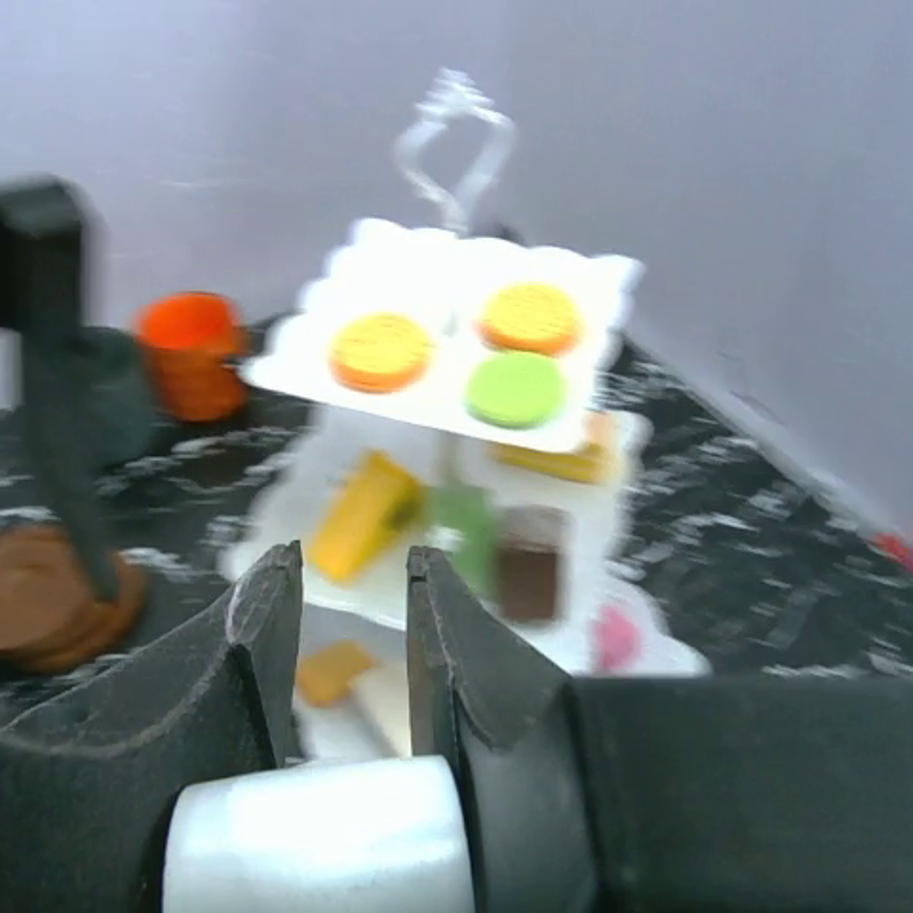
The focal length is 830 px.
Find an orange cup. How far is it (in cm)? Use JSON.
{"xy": [193, 337], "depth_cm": 74.3}
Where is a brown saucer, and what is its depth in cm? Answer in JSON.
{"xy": [19, 609], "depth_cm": 56.3}
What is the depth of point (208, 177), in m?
0.791
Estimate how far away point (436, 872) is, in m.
0.065
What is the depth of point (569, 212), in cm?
86.5
